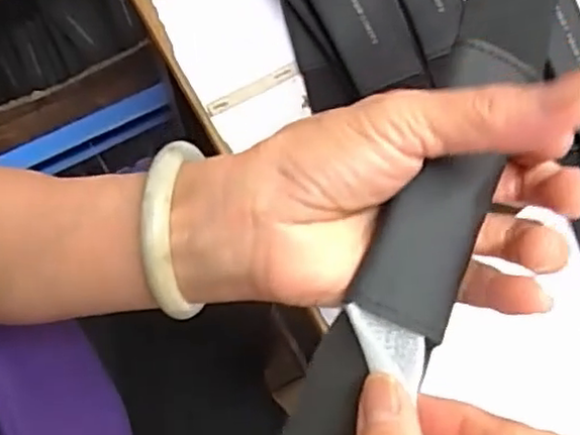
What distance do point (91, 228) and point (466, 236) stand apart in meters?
0.140

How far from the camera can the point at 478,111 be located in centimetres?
20.7

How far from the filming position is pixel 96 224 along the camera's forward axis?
10.14 inches

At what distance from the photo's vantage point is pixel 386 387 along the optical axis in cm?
21.0

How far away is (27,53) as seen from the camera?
37.83 inches

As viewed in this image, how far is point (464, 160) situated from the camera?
239mm

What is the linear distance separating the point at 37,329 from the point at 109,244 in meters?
0.151

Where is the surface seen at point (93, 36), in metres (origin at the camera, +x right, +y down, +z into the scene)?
(-0.276, -0.248, 0.936)

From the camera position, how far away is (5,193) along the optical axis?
0.935ft

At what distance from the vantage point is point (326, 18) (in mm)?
406

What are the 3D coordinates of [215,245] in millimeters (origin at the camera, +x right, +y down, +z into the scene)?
(-27, 11, 235)

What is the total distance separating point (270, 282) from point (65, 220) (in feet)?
0.304

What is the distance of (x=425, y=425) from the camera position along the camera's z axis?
21.3 cm

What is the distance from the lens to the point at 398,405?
206 mm

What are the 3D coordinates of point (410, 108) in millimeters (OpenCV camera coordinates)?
(36, -33, 215)
